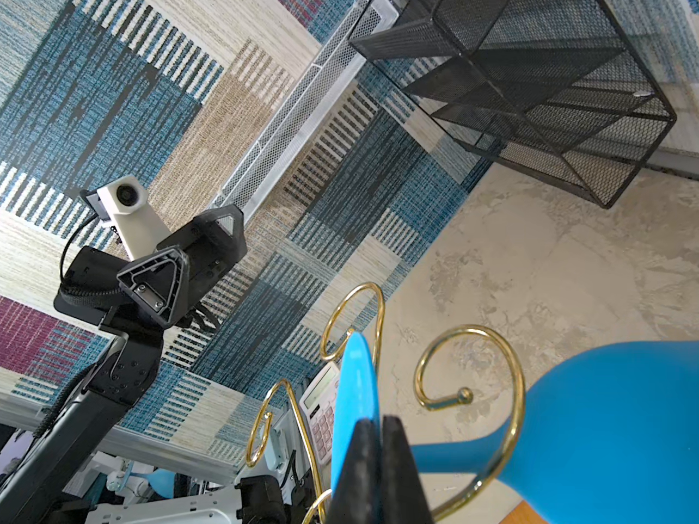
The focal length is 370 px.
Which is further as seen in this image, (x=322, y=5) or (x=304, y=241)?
(x=304, y=241)

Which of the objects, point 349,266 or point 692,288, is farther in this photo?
point 349,266

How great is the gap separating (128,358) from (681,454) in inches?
19.55

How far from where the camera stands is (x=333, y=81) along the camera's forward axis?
632mm

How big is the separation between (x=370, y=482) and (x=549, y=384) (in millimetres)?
93

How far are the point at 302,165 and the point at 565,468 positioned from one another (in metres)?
0.681

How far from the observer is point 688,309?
0.366 meters

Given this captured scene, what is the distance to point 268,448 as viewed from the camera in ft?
2.714

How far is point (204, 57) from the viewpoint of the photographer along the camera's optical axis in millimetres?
621

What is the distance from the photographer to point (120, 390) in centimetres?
46.3

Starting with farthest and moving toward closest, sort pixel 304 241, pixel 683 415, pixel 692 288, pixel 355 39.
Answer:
pixel 304 241
pixel 355 39
pixel 692 288
pixel 683 415

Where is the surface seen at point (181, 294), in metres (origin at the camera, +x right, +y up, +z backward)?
(-0.156, -0.027, -0.361)

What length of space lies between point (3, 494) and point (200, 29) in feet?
2.070

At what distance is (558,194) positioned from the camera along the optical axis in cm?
57.0

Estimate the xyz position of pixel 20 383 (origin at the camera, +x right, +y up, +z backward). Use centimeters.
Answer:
(-63.3, -21.7, -78.4)

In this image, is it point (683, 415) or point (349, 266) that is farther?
point (349, 266)

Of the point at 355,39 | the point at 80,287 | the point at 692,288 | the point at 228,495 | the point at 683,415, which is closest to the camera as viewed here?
the point at 683,415

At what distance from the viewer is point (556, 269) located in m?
0.512

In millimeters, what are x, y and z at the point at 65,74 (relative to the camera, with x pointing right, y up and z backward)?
(-441, 276, -592)

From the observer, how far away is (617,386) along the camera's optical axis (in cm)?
12.4

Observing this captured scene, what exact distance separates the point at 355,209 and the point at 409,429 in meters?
0.413

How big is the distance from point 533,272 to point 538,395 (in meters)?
0.460

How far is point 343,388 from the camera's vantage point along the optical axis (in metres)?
0.120
